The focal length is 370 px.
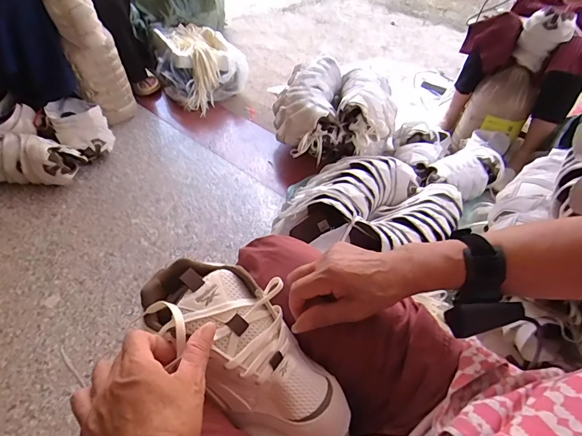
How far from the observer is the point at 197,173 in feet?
3.932

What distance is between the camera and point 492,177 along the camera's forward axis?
4.032 feet

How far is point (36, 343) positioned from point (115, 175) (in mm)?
549

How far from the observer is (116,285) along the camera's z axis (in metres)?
0.905

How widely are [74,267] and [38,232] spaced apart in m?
0.179

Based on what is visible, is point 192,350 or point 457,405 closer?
point 192,350

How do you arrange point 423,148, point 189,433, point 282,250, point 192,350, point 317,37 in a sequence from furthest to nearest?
point 317,37 → point 423,148 → point 282,250 → point 192,350 → point 189,433

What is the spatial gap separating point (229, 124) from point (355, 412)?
1244 mm

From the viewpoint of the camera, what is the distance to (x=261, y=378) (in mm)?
351

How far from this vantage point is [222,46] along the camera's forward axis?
1.542m

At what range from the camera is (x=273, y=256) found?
17.49 inches

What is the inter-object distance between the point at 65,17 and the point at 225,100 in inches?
24.49

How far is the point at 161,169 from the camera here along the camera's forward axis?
119.7 cm

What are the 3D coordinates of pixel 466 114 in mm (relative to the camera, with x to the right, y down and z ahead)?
(662, -394, 1399)

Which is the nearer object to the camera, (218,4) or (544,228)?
(544,228)

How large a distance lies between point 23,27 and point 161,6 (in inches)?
26.65

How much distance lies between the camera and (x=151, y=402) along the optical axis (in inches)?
10.45

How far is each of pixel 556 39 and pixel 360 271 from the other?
1286mm

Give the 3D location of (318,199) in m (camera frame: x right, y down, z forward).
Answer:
(0.067, -0.045, 0.920)

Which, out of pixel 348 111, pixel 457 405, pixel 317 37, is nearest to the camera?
pixel 457 405

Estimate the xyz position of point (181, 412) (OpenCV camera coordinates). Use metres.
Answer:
(-0.078, 0.139, 0.263)

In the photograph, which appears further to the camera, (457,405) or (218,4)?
(218,4)

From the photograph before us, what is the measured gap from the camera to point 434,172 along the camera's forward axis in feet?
3.815
